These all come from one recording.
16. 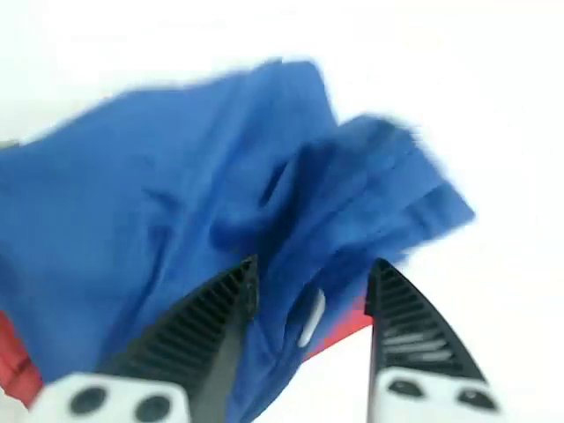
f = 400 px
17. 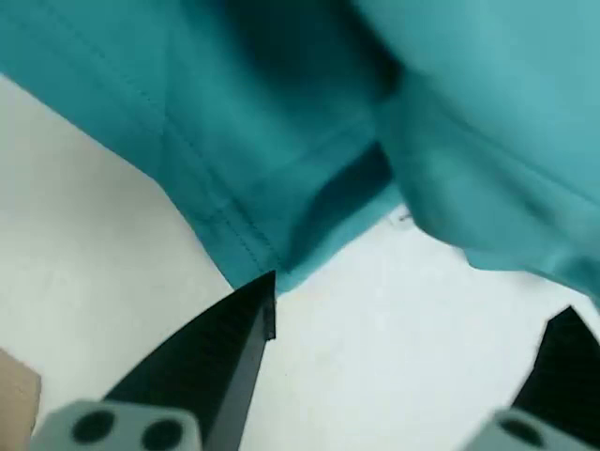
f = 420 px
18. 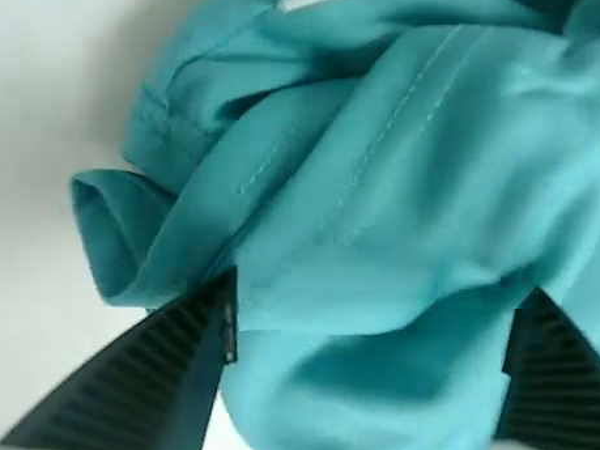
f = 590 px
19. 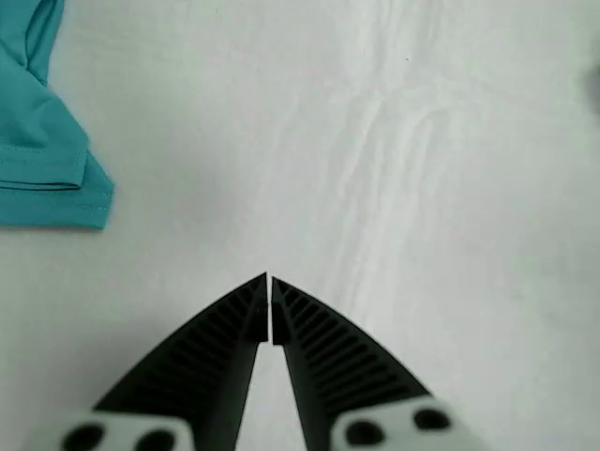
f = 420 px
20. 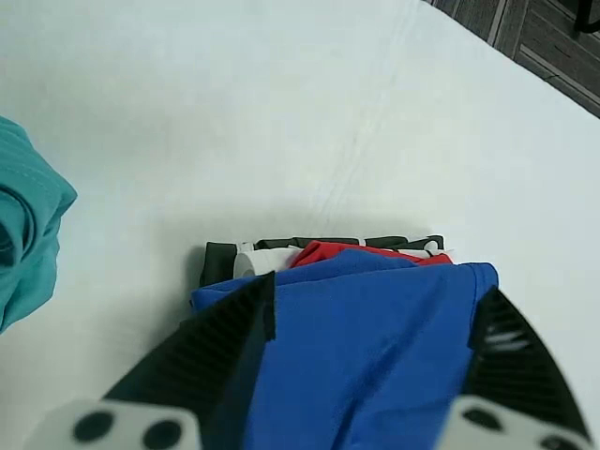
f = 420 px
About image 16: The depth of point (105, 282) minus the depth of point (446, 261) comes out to -0.12 metres.
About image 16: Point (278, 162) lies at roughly 0.18 metres from the camera.
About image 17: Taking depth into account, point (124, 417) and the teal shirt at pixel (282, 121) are 0.10 metres apart.
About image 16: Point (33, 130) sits 0.21 metres from the camera.
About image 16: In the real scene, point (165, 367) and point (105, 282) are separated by 0.08 metres, point to point.
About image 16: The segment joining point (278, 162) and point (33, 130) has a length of 0.13 metres.
